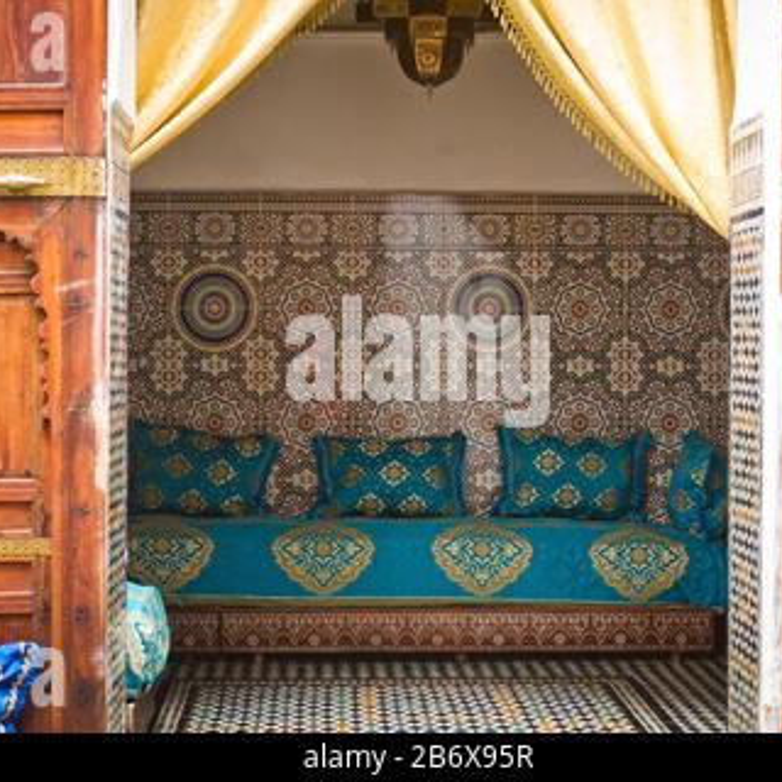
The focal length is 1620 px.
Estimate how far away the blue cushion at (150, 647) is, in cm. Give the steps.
Edge pixels: (133, 581), (135, 699)
True span: about 37.0 cm
Apparent span = sqrt((135 - 133)^2 + (699 - 581)^2) = 118 px
Depth = focal length * true span / apparent span = 1620 * 37.0 / 118 = 508.0 cm
